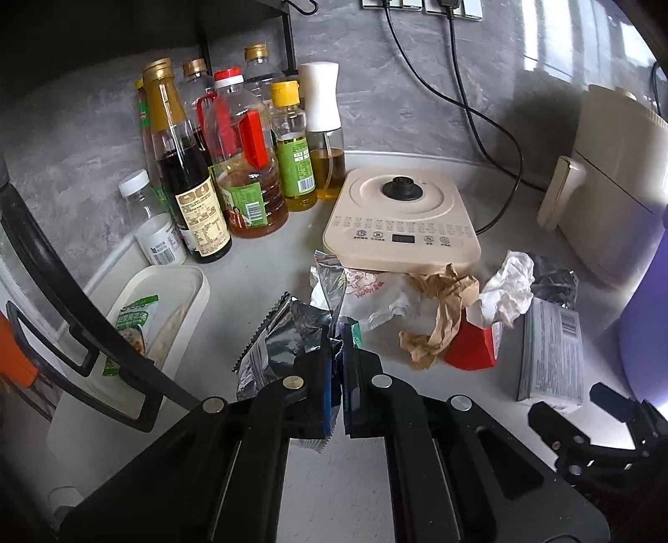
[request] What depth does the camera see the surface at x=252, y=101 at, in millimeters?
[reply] 232mm
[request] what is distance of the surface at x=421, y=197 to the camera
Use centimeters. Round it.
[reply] 32cm
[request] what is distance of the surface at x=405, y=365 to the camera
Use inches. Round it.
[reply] 7in
